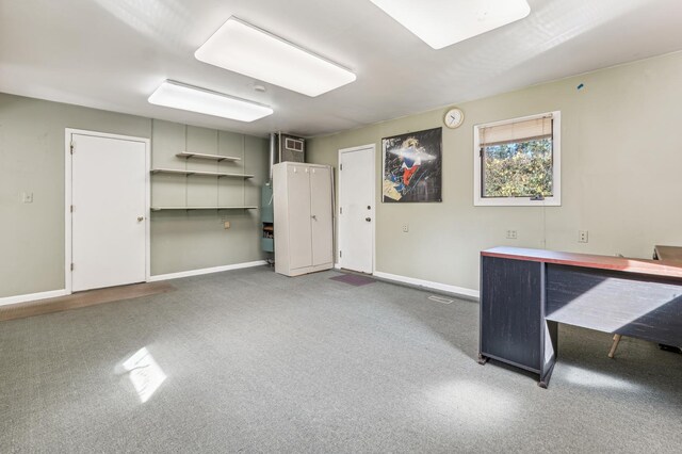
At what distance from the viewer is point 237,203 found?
19.6ft

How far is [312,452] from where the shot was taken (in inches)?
59.9

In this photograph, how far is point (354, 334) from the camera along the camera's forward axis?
9.61ft

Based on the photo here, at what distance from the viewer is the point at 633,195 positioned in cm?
301

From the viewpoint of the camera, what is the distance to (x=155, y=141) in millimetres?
4961

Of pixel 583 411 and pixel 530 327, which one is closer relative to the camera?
pixel 583 411

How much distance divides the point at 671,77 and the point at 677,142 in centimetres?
60

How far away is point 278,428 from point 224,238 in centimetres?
463

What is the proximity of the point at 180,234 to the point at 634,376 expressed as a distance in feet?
19.0

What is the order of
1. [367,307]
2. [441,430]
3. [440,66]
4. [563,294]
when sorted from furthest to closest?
1. [367,307]
2. [440,66]
3. [563,294]
4. [441,430]

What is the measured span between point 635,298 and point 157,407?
2.89 meters

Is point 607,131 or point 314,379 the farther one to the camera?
point 607,131

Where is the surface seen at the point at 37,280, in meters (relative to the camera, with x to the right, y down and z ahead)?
(-3.96, 0.70, 4.07)

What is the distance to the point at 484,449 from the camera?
5.04ft

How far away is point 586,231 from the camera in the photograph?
10.7 ft

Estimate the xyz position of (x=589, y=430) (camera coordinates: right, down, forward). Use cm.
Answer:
(133, 108, 166)

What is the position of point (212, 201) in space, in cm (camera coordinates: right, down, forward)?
(-233, -45, 565)

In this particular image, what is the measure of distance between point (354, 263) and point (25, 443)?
4.48 metres

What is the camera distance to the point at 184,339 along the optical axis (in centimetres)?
283

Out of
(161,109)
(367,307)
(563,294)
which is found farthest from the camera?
(161,109)

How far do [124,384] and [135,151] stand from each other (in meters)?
3.85

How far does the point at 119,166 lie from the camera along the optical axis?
15.2 ft

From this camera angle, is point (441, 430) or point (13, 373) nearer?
point (441, 430)
